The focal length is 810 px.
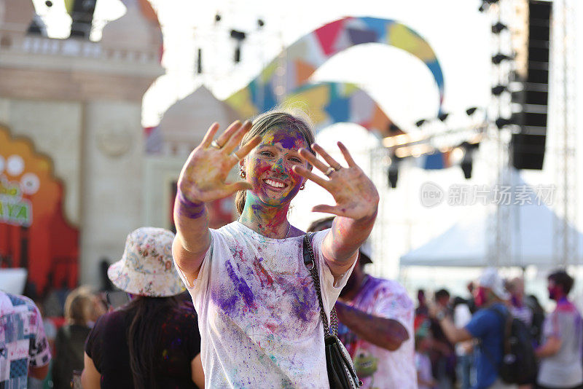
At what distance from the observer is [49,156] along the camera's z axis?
16141 mm

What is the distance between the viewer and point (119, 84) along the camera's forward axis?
1669 centimetres

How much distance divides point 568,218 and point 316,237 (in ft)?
40.5

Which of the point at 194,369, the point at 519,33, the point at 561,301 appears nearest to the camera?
the point at 194,369

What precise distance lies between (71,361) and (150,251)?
2494mm

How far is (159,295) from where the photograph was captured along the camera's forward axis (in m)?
3.45

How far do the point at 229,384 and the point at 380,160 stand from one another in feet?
57.6

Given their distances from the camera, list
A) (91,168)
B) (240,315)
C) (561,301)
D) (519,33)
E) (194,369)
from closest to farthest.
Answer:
(240,315) → (194,369) → (561,301) → (519,33) → (91,168)

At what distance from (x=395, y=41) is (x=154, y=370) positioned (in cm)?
1539

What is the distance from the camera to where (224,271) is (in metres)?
2.17

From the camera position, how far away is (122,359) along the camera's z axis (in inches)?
134

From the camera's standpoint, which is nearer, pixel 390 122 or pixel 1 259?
pixel 1 259

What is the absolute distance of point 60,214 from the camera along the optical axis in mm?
16172

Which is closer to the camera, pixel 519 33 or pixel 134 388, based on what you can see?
pixel 134 388

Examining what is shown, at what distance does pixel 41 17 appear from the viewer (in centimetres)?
1526

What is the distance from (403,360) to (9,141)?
44.1 ft

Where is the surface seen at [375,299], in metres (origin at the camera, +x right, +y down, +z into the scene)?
(0.41, 0.51, 3.94)

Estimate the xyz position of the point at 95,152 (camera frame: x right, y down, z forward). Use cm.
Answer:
(-398, -85, 1644)

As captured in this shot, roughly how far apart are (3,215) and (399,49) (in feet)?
29.6

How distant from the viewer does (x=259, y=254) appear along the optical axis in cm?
222

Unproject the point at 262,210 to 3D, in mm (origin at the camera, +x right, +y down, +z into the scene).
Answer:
(-81, 46, 2295)

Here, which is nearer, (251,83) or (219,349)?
(219,349)

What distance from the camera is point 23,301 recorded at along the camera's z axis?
3783 mm
